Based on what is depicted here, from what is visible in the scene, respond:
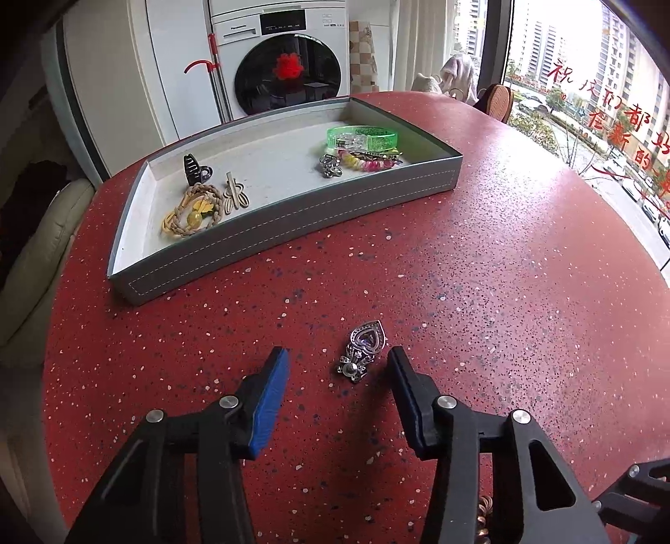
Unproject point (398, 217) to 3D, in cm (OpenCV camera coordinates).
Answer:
(4.7, -5.3, 19.1)

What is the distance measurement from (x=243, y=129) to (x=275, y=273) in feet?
0.763

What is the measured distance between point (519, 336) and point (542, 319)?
0.028 meters

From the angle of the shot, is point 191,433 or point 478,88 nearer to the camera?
point 191,433

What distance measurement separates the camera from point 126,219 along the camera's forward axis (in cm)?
16.8

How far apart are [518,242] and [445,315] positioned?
10.7cm

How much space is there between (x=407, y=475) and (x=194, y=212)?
234 millimetres

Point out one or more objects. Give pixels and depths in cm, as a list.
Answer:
- heart-shaped silver pendant (363, 350): 12.6 cm
- red table (503, 293): 14.9 cm
- grey tray (293, 218): 16.2 cm

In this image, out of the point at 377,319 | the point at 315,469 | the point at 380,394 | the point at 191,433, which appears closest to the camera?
the point at 191,433

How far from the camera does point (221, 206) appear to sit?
195 millimetres

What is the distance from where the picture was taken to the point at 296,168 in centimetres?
23.1

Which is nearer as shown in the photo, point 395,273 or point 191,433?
point 191,433

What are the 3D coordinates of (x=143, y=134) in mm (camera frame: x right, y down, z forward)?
(-682, -532, 592)

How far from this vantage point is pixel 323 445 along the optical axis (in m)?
0.106

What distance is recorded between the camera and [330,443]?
0.106 metres

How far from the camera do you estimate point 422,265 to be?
0.537 ft

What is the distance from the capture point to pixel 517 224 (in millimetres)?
189

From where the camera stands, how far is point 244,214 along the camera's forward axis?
143 millimetres
